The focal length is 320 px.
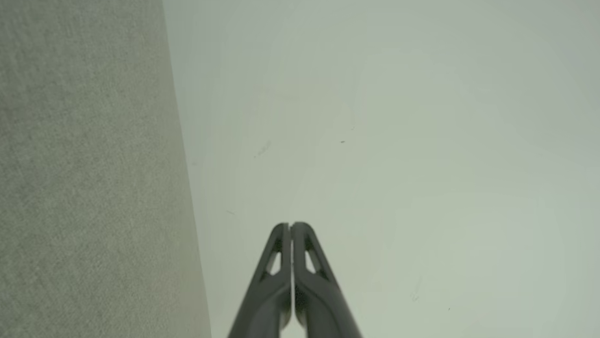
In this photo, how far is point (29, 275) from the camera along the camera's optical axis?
132 mm

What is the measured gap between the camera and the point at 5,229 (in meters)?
0.12

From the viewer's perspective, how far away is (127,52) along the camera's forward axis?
0.730 feet

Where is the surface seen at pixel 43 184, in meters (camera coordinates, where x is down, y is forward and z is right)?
(0.007, 0.141, -0.122)

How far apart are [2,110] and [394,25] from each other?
534 mm

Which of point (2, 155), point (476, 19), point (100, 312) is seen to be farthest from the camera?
point (476, 19)

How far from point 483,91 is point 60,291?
62.8cm

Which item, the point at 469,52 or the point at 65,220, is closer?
the point at 65,220

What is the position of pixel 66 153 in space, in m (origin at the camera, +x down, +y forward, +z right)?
(-0.008, 0.157, -0.122)

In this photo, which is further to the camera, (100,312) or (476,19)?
(476,19)

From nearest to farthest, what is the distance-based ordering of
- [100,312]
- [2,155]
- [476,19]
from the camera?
[2,155] < [100,312] < [476,19]

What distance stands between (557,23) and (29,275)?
2.285 ft

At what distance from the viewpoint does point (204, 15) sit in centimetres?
53.7

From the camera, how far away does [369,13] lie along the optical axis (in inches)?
20.65

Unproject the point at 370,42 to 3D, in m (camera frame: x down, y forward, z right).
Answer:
(-0.210, 0.542, 0.117)

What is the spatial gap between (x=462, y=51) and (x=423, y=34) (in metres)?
0.07

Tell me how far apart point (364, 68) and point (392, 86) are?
0.191 feet

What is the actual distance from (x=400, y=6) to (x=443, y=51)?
0.338 feet

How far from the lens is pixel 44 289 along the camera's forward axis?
0.459 feet

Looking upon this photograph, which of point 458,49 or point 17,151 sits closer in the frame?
point 17,151

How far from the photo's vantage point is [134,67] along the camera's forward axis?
234 millimetres

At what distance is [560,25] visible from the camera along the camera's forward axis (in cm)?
50.5

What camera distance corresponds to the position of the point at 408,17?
52.2cm
